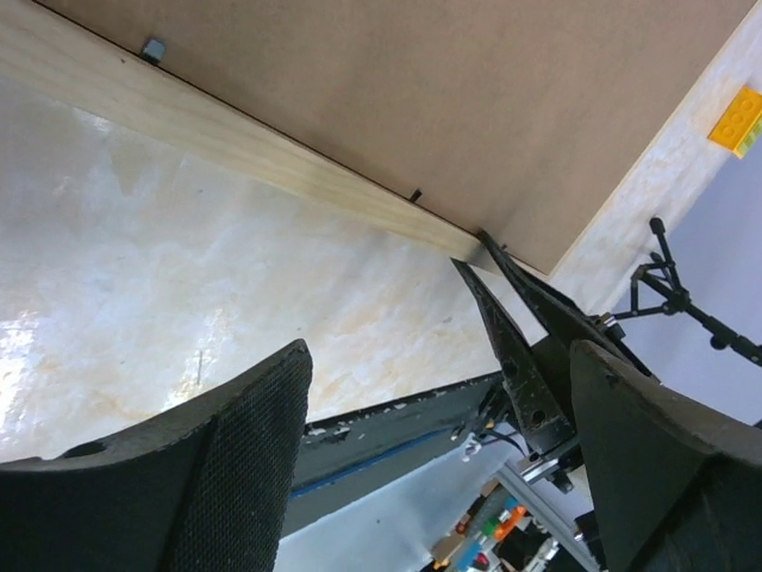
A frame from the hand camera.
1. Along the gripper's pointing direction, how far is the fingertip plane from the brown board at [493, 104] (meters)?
0.144
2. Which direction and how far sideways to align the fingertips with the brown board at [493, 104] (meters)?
0.025 right
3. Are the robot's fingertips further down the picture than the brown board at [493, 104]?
yes
